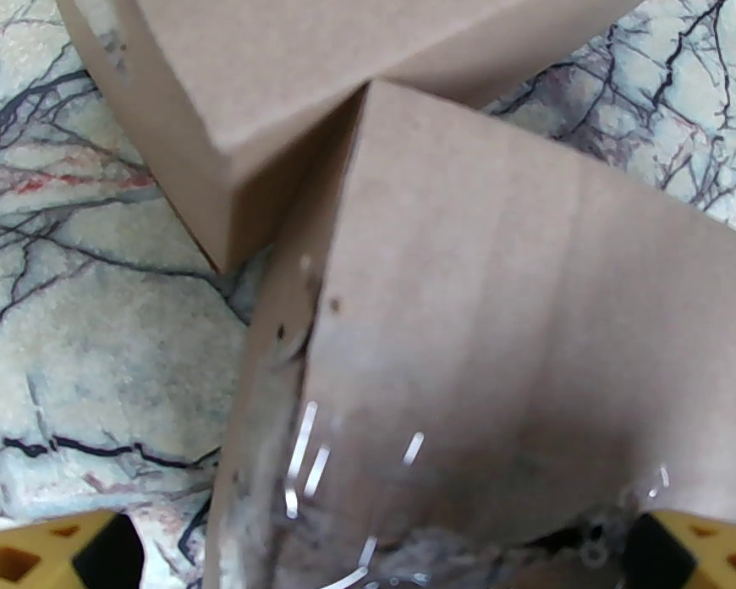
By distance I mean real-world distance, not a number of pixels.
the spot at 698,468 → the spot at 378,492 length: 6.3 cm
the spot at 502,285 z distance from camera: 8.0 cm
depth at the spot at 113,167: 22.0 cm
the spot at 698,468 camera distance: 8.9 cm
the spot at 61,335 distance to camera: 21.0 cm
camera depth of the spot at 296,30: 7.2 cm
the spot at 478,565 to the spot at 113,167 dist: 21.2 cm
the spot at 378,492 depth from viewpoint: 7.3 cm
